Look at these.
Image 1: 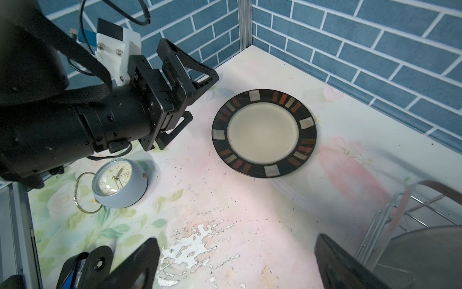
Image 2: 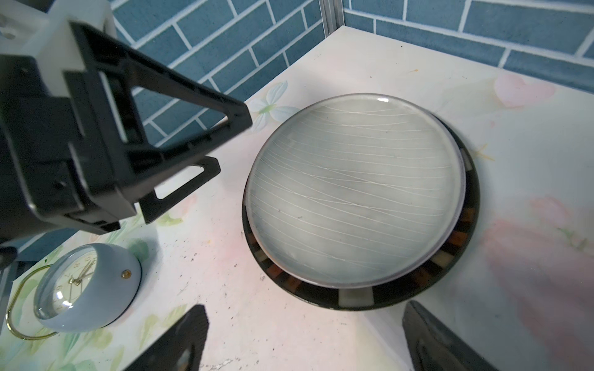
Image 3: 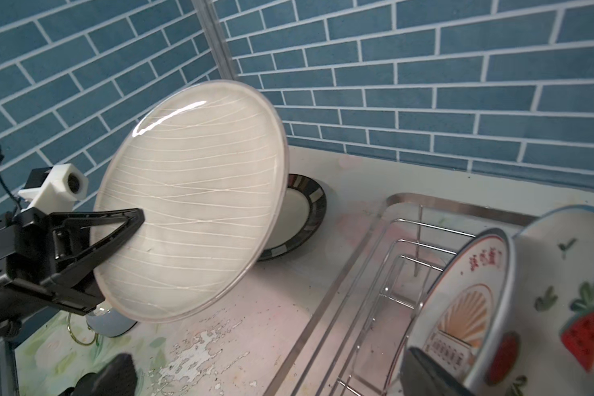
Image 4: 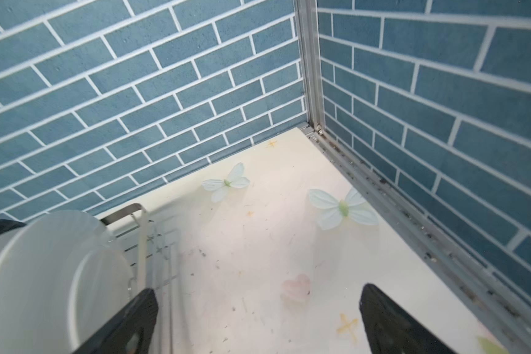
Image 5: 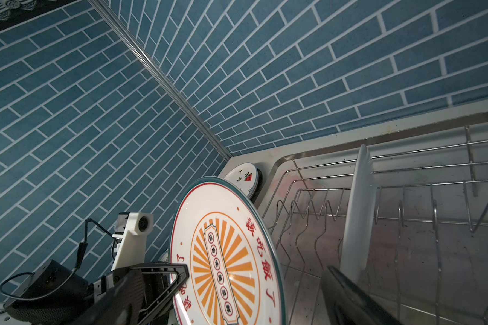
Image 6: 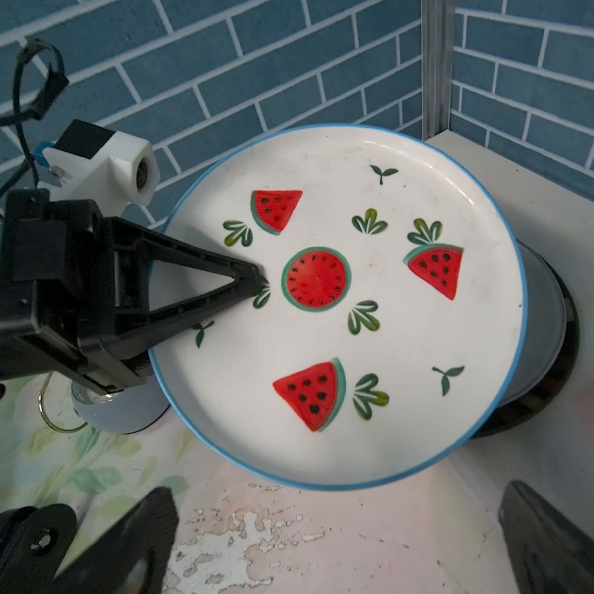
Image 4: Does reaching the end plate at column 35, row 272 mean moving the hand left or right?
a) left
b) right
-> a
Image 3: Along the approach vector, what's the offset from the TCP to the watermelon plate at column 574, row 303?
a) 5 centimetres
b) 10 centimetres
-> a
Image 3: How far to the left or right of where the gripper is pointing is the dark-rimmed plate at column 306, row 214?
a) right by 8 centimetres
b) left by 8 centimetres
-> a
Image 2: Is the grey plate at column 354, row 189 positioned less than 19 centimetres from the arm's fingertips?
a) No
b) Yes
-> b
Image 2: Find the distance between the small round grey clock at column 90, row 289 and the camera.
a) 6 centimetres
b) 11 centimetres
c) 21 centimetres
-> c
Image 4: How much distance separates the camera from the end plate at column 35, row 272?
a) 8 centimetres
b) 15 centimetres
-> b
